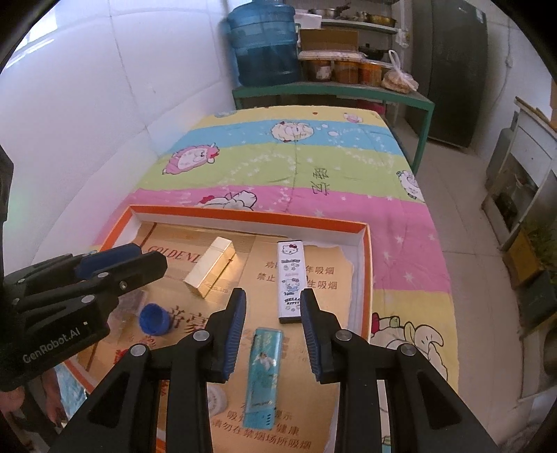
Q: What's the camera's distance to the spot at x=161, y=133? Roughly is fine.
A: 41 cm.
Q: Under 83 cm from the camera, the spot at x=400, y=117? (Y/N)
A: N.
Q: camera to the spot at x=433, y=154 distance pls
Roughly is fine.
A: 123 cm.
